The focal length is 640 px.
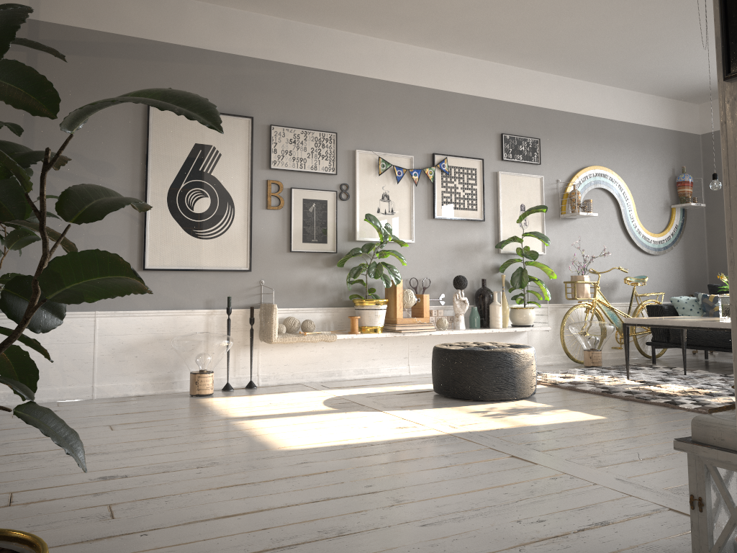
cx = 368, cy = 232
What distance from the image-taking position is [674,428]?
3.35 metres

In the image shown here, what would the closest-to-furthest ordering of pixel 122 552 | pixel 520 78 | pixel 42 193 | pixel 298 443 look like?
pixel 42 193, pixel 122 552, pixel 298 443, pixel 520 78

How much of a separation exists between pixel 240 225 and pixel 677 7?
12.8ft

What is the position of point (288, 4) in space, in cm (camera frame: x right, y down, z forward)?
(-63, -181, 506)

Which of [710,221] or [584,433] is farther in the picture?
[710,221]

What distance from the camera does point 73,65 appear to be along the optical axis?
453 centimetres

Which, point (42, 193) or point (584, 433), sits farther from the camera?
point (584, 433)

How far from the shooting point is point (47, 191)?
438 cm

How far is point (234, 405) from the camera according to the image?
4.08 metres

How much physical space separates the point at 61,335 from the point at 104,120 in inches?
60.6

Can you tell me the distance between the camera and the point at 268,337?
15.6 ft

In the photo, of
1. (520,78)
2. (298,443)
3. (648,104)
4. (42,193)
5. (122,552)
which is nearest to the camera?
(42,193)

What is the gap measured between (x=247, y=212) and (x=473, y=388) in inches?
86.1

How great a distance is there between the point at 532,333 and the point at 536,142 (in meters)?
1.93

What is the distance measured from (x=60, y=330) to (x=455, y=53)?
13.7 feet

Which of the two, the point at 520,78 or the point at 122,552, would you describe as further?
the point at 520,78

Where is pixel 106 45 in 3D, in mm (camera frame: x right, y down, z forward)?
(-1914, -1366, 4646)

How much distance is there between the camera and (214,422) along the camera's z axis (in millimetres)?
3571

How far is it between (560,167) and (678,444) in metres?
5.24

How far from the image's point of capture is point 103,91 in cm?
461

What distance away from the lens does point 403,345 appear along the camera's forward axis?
560 centimetres

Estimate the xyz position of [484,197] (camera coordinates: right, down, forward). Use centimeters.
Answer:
(111, -34, 611)

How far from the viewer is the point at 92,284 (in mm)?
1021
